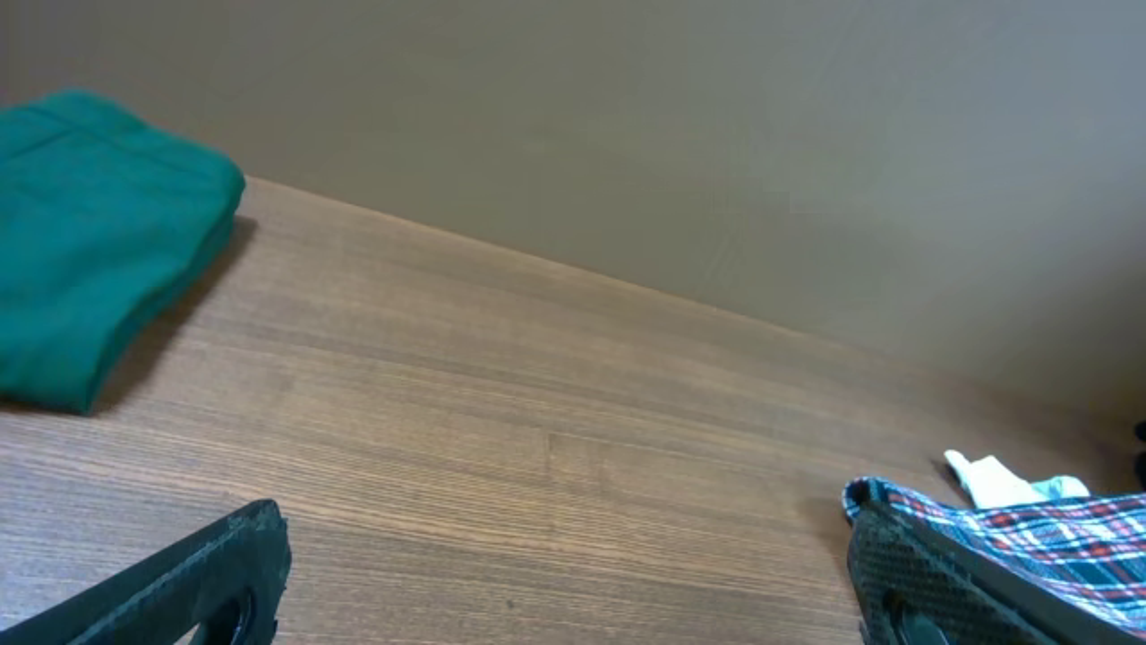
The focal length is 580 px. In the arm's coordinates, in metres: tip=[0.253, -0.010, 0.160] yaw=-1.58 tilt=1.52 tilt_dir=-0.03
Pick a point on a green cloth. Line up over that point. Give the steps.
Green cloth: at (120, 194)
Spot straight below the gripper: below the image
Error right in the image: about -0.263 m
Error up in the image: about 0.295 m
Image right, in the arm's axes = (cos(yaw), sin(yaw)) = (cos(-1.58), sin(-1.58)) = (-0.009, -1.000)
Image up, in the arm's axes = (-sin(yaw), cos(yaw)) = (1.000, -0.009)
Move = error right * image right + error up * image up = -0.263 * (-0.009, -1.000) + 0.295 * (1.000, -0.009) = (0.297, 0.260) m
Goal = tip + move = (0.253, -0.010) + (0.297, 0.260) = (0.550, 0.250) m
Length of the move = sqrt(0.297^2 + 0.260^2) = 0.395 m
Already lined up (within 0.02 m)? 0.395 >= 0.02, so no
